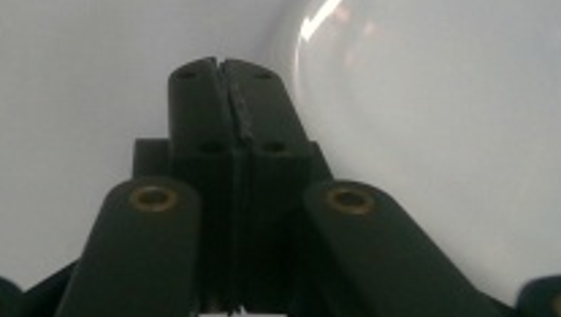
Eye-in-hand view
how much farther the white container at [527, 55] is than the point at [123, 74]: 5 centimeters
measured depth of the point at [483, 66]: 22 centimeters
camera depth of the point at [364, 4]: 21 centimeters
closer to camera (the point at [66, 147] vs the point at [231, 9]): The point at [66, 147]
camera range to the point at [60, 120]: 17 centimeters
